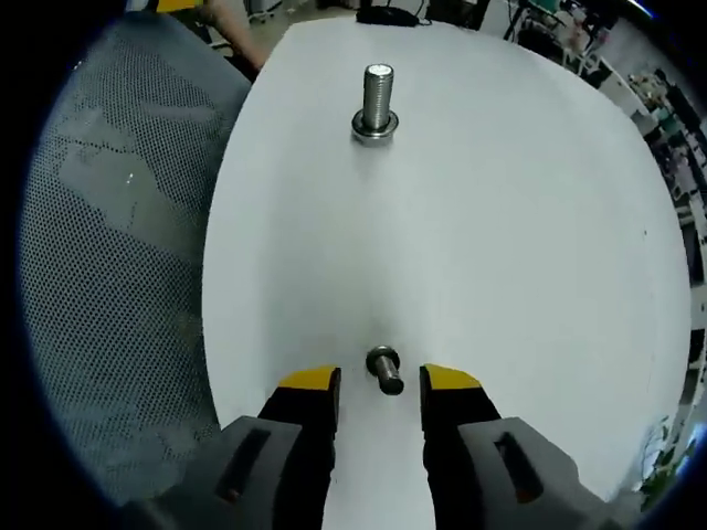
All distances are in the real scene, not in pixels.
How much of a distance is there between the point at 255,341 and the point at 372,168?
0.502ft

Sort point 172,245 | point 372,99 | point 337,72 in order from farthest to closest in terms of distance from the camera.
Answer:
1. point 337,72
2. point 172,245
3. point 372,99

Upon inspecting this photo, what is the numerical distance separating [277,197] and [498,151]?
200 mm

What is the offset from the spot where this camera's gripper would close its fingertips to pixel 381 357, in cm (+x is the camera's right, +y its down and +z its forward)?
(-0.4, 0.1, 0.8)

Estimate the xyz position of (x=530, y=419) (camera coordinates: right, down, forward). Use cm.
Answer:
(13.7, 13.1, 12.8)

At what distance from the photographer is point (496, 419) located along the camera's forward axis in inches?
2.39

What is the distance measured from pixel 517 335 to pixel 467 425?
0.116m

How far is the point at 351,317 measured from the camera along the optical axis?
0.146 metres

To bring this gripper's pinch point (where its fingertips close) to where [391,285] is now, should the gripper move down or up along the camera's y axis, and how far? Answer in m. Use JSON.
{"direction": "up", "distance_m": 0.042}

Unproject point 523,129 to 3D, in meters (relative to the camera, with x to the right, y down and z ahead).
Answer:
(0.173, -0.152, 0.187)

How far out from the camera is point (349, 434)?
5.09 inches

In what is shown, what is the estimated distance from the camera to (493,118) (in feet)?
0.614

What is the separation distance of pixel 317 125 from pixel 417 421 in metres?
0.249

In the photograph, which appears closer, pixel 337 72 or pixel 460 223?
pixel 460 223

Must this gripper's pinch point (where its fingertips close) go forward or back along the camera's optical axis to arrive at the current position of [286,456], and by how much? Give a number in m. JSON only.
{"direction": "back", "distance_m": 0.080}

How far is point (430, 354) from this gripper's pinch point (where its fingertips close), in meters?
0.032

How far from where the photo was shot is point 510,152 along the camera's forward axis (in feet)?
0.582

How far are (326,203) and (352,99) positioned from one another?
12.0 cm

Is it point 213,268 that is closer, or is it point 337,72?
point 213,268

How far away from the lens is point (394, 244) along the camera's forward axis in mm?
156

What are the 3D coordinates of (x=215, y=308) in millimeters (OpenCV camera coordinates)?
(-114, 33, 145)

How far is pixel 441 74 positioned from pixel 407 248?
0.761 ft

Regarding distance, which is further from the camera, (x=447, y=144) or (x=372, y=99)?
(x=447, y=144)

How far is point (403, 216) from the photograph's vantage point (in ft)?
0.526

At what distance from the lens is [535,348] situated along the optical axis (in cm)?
14.2

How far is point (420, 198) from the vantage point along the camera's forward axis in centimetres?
16.4

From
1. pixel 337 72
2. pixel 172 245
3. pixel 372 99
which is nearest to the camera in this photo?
pixel 372 99
